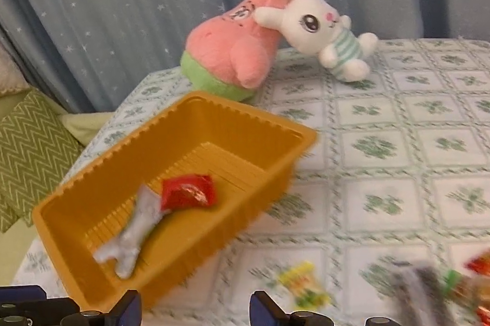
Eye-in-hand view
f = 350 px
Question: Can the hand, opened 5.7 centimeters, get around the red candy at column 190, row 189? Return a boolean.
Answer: True

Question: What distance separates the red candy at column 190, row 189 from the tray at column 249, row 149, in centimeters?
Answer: Roughly 9.1 centimeters.

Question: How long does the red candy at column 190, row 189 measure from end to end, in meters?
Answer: 0.058 meters or so.

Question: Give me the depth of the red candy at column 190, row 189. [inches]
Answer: Roughly 14.9 inches.

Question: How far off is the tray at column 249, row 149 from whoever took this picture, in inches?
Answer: Looks like 16.1 inches.

